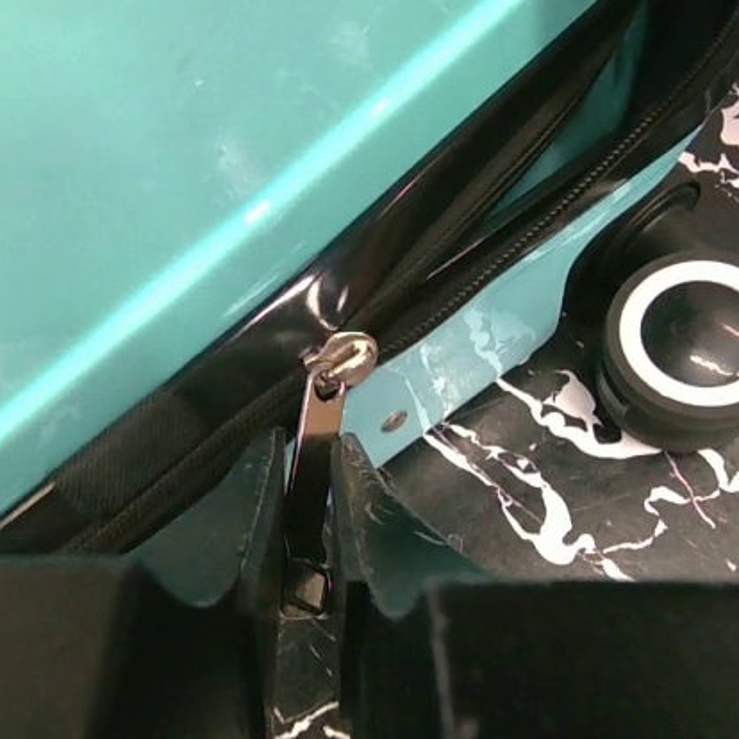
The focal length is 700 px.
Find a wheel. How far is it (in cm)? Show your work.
Pixel: (702, 334)
Edge pixels: (667, 448), (732, 255)
Apparent size = sqrt((732 - 667)^2 + (448 - 255)^2) = 204 px
Physical size: about 6.4 cm
Distance from the camera = focal length * physical size / apparent size = 700 * 6.4 / 204 = 22.0 cm
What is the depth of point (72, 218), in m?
0.118
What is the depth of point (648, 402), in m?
0.204
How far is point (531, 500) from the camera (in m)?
0.244
